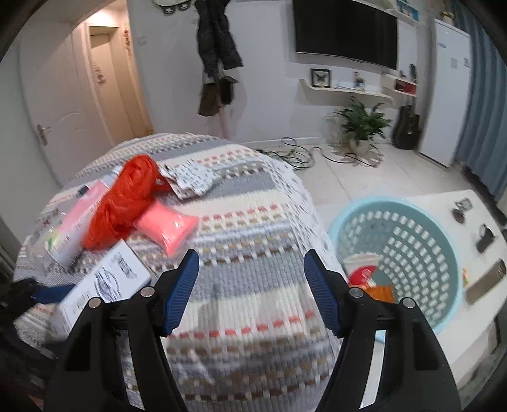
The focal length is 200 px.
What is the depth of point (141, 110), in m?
2.603
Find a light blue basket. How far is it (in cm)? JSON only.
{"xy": [408, 228], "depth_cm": 30.3}
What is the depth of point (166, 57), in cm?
115.9
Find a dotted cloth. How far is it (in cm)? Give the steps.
Pixel: (193, 177)
Edges: (168, 183), (219, 174)
Size in the image = sqrt((219 - 168)^2 + (183 - 174)^2) = 52 px
Actual size ≈ 6.8 cm
Depth = focal length * actual size / size in the image = 200 * 6.8 / 52 = 26.2 cm
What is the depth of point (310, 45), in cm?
112.9
